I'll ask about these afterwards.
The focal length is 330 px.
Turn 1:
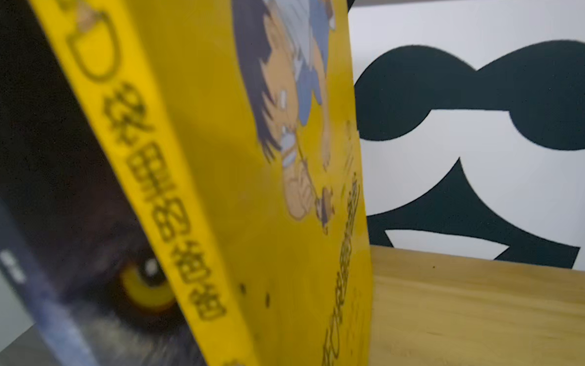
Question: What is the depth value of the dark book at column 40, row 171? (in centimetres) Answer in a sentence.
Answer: Judging by eye, the dark book at column 40, row 171 is 5.8 centimetres from the camera.

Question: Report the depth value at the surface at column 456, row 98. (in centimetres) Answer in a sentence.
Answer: The camera is separated from the surface at column 456, row 98 by 29.9 centimetres.

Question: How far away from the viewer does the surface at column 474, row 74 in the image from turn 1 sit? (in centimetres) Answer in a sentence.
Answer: Measured from the camera, the surface at column 474, row 74 in the image from turn 1 is 28.8 centimetres away.

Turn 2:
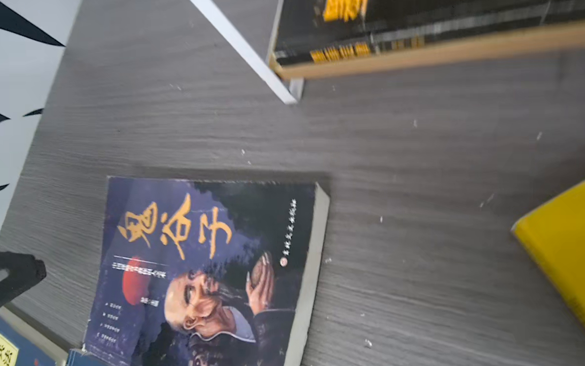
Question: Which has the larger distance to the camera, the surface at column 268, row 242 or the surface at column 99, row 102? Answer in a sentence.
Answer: Of the pair the surface at column 268, row 242 and the surface at column 99, row 102, the one farther out is the surface at column 99, row 102.

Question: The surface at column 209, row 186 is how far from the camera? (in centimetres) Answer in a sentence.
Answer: The z-distance from the camera to the surface at column 209, row 186 is 26.5 centimetres.

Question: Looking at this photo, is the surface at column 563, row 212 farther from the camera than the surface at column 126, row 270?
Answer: no

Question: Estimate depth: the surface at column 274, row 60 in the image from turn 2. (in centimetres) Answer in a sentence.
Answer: The camera sees the surface at column 274, row 60 in the image from turn 2 at a depth of 23.2 centimetres.

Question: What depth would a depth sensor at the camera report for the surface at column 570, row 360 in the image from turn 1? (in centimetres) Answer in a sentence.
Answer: The surface at column 570, row 360 in the image from turn 1 appears at a camera distance of 16.5 centimetres.

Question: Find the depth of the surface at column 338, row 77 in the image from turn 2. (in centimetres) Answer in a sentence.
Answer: The surface at column 338, row 77 in the image from turn 2 lies at roughly 26.2 centimetres from the camera.

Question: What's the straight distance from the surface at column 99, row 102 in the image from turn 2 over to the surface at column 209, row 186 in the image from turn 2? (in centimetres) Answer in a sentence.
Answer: The 3D distance between the surface at column 99, row 102 in the image from turn 2 and the surface at column 209, row 186 in the image from turn 2 comes to 25.1 centimetres.

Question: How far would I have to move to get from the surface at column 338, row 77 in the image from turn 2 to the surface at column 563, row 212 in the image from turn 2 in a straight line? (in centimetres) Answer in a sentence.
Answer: The surface at column 563, row 212 in the image from turn 2 lies at a distance from the surface at column 338, row 77 in the image from turn 2 of about 16.5 centimetres.

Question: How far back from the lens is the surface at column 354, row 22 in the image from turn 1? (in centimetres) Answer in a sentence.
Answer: The surface at column 354, row 22 in the image from turn 1 appears at a camera distance of 30.1 centimetres.

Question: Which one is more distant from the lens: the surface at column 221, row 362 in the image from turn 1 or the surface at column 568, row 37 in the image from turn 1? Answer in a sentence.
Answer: Between the surface at column 568, row 37 in the image from turn 1 and the surface at column 221, row 362 in the image from turn 1, the one that lies farther from the camera is the surface at column 568, row 37 in the image from turn 1.

